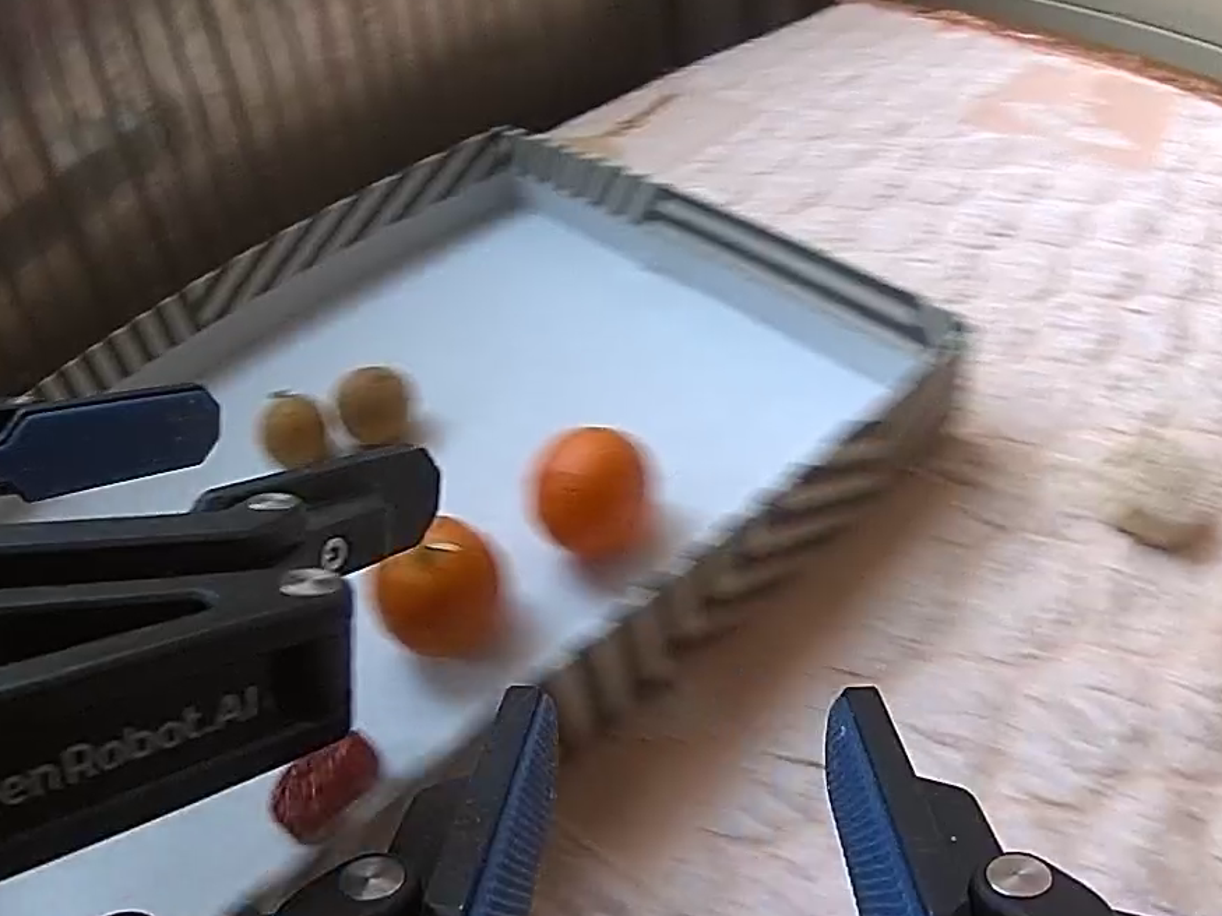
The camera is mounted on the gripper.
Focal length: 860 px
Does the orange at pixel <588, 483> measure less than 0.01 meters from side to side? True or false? false
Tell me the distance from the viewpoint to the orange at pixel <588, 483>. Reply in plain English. Close to 0.197 meters.
